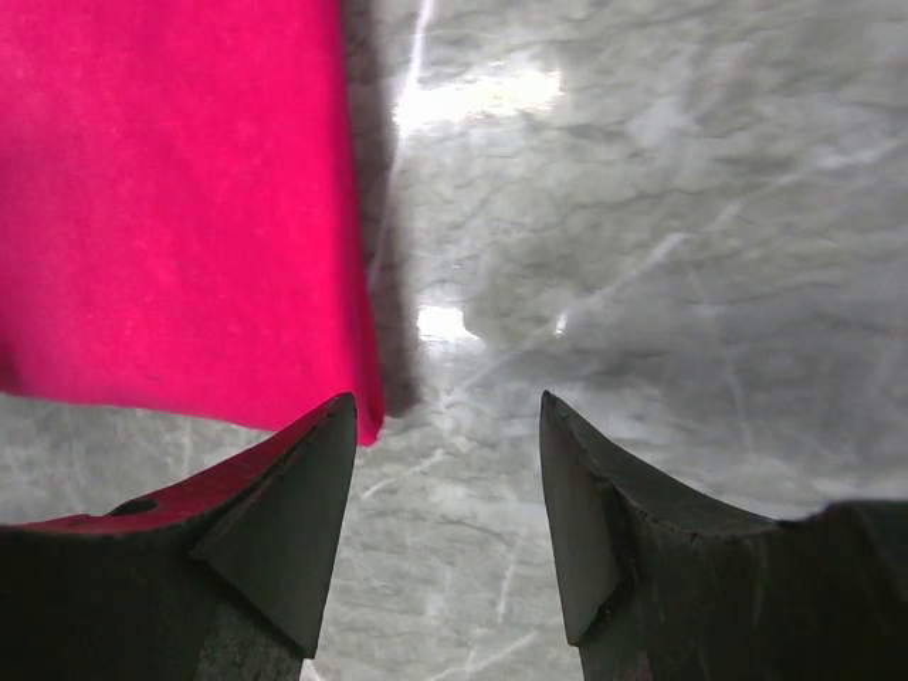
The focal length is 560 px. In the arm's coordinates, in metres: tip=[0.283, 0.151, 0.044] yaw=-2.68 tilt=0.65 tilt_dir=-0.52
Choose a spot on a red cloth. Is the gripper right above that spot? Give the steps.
Red cloth: at (180, 266)
Going straight down, the gripper lands at: (491, 362)
Error right in the picture ≈ -0.106 m
Error up in the picture ≈ 0.026 m
Picture right, in the arm's axes = (cos(yaw), sin(yaw)) = (cos(-2.68), sin(-2.68)) = (-0.895, -0.445)
Picture up, in the arm's axes = (-sin(yaw), cos(yaw)) = (0.445, -0.895)
Move = error right * picture right + error up * picture up = -0.106 * (-0.895, -0.445) + 0.026 * (0.445, -0.895) = (0.106, 0.024) m
Goal = tip + move = (0.283, 0.151) + (0.106, 0.024) = (0.389, 0.175) m
Length of the move = sqrt(0.106^2 + 0.024^2) = 0.109 m
Lined up (within 0.02 m)? 0.109 >= 0.02, so no
